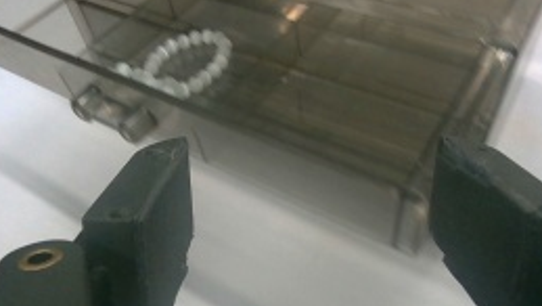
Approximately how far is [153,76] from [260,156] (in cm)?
7.8

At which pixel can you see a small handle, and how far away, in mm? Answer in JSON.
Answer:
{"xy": [111, 114], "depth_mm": 164}

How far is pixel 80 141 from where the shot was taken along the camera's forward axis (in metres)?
0.285

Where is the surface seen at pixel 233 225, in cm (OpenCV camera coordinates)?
(-1.9, 3.7, 23.1)

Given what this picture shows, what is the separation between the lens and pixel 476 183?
8.3 cm

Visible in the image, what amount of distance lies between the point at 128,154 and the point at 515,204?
23.5cm

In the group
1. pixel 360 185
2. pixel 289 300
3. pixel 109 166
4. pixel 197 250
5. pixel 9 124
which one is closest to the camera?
pixel 360 185

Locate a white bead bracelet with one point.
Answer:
(178, 59)

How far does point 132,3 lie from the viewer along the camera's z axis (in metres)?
0.247

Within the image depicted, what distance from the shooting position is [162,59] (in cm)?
20.3

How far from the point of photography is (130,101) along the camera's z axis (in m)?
0.161

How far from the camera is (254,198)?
24.0 cm

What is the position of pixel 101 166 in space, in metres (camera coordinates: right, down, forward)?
(-0.099, 0.008, 0.268)

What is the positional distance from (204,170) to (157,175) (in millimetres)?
173

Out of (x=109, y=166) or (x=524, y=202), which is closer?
(x=524, y=202)

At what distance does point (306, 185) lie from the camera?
13.8 centimetres

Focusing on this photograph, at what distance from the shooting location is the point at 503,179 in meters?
0.079

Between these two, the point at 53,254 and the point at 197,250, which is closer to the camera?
the point at 53,254

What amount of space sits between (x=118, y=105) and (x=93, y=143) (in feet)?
0.425
